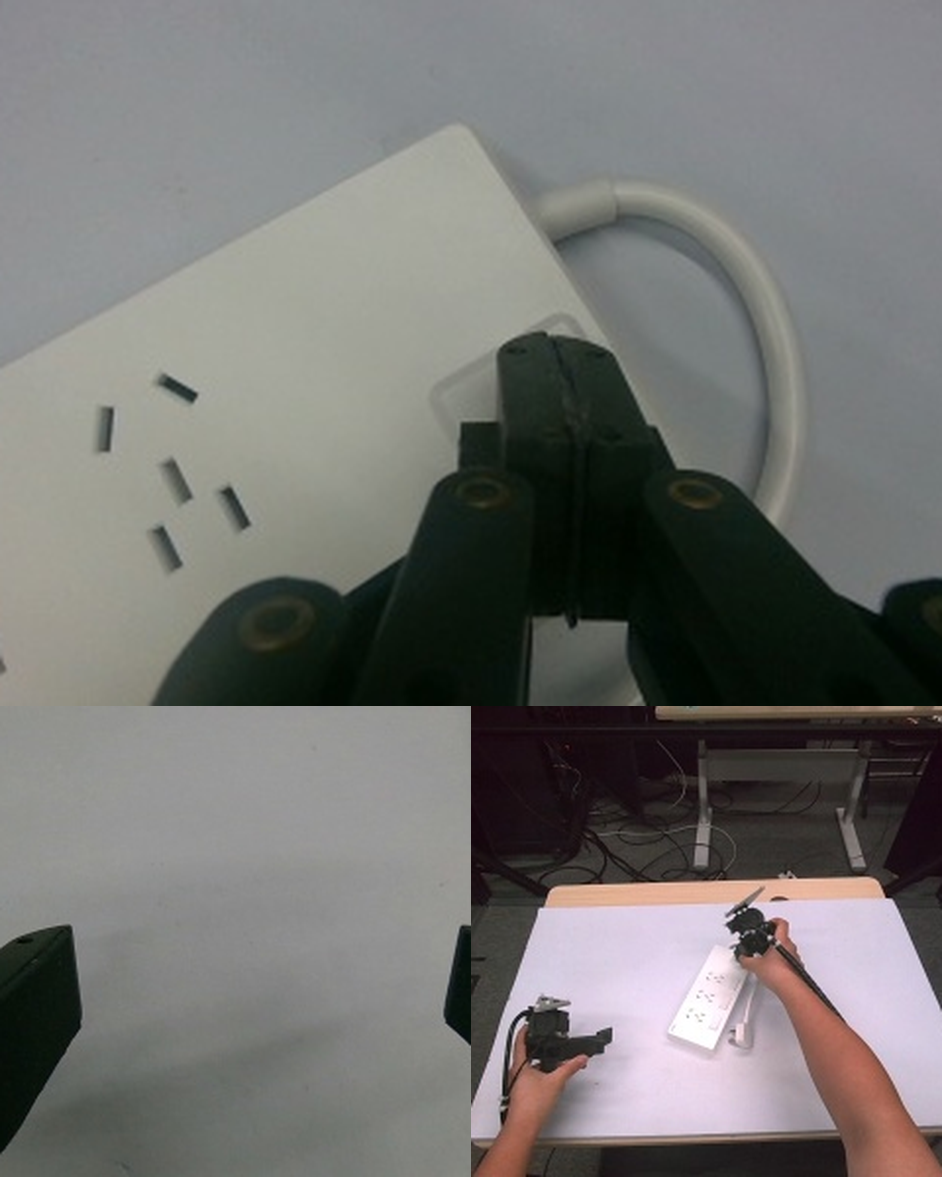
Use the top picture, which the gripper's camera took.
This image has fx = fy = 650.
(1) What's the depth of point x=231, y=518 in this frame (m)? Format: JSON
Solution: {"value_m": 0.110}
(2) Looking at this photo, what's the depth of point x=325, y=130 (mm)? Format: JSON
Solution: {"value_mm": 153}
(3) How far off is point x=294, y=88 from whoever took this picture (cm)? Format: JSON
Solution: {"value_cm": 15.6}
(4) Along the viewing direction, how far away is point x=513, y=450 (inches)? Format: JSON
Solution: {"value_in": 3.0}
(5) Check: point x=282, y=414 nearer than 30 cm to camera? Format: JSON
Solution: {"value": true}
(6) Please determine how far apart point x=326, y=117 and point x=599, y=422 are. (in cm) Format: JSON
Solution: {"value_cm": 11.1}
